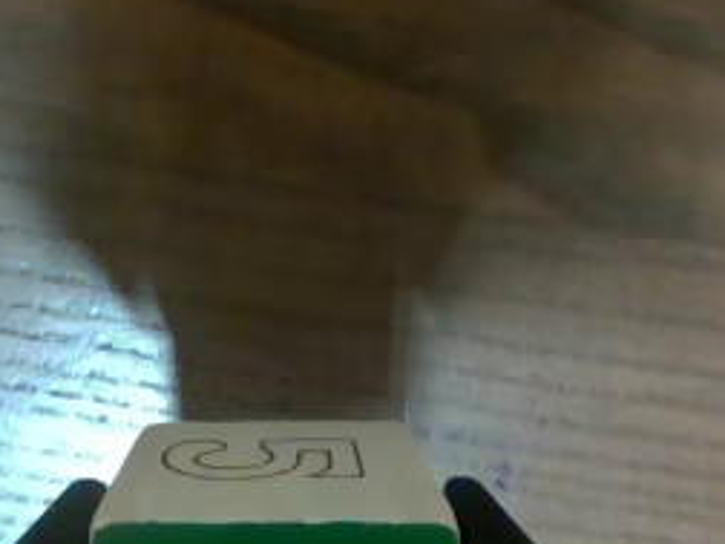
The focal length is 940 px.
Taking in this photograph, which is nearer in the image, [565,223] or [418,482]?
[418,482]

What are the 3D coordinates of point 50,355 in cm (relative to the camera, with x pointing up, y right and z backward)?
(-1.0, -3.9, -11.3)

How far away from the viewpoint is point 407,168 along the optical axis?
0.110m

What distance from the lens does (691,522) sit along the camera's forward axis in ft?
0.445

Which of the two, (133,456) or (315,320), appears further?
(315,320)

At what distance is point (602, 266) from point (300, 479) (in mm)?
54

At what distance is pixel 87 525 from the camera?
8.2 cm

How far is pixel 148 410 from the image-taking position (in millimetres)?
118

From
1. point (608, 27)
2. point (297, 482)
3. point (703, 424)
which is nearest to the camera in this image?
point (297, 482)

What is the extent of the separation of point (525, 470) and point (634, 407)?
0.016 metres

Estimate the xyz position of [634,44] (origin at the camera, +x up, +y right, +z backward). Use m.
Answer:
(0.026, 0.030, -0.108)

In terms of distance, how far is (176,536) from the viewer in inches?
2.81

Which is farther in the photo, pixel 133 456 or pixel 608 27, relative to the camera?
pixel 608 27

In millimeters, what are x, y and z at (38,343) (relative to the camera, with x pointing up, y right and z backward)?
(-9, -40, -113)

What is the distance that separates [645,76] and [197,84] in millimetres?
51

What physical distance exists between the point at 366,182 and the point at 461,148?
0.038 feet

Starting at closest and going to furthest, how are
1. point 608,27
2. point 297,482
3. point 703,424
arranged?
point 297,482 < point 608,27 < point 703,424

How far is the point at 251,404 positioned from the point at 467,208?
37 mm

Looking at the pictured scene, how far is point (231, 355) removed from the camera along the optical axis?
0.117 meters

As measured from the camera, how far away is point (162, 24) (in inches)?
3.93

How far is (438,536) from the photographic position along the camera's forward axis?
75 millimetres

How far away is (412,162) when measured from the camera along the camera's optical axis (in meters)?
0.110
